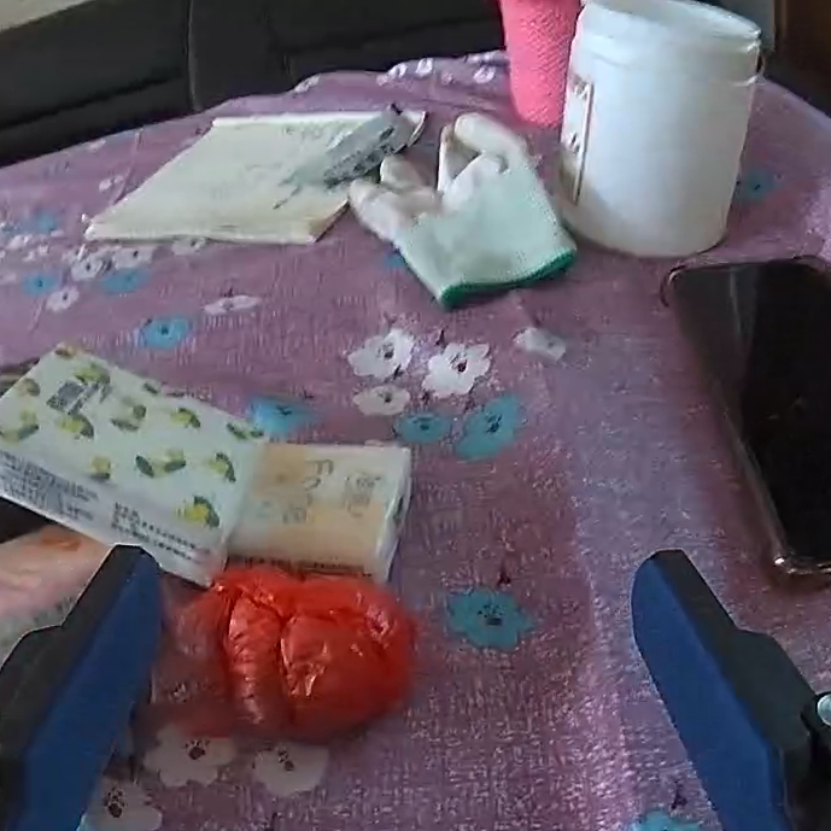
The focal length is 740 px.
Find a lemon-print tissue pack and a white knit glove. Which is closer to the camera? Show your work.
Lemon-print tissue pack: pixel (113, 461), depth: about 17.9 cm
White knit glove: pixel (469, 226), depth: about 32.4 cm
Comparison: 17.9 < 32.4
Closer to the camera: lemon-print tissue pack
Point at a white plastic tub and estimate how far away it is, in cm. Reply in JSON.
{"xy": [662, 123], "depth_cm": 28.1}
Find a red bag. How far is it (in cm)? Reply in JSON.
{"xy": [306, 660], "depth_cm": 16.2}
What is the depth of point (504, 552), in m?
0.213
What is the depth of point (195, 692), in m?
0.172
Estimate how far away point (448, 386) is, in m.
0.276
